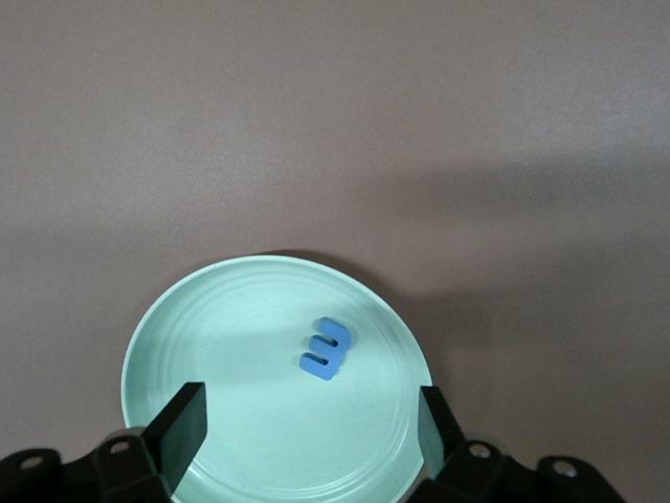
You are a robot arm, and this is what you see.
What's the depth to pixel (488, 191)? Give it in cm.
Approximately 24.8 cm.
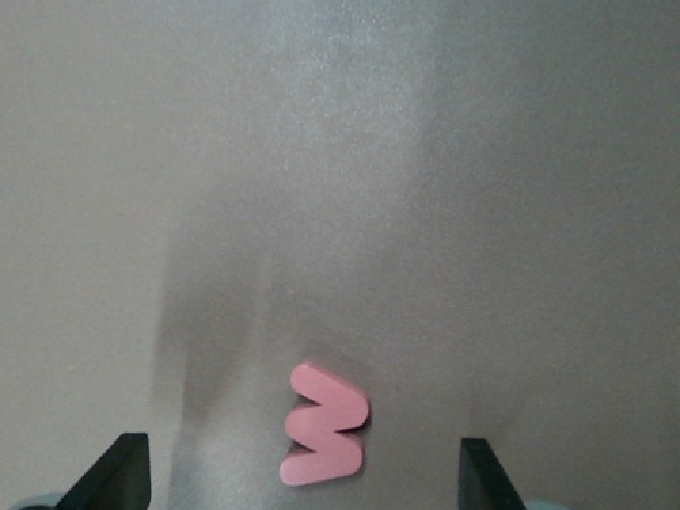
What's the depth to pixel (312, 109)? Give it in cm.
Approximately 16.6 cm.
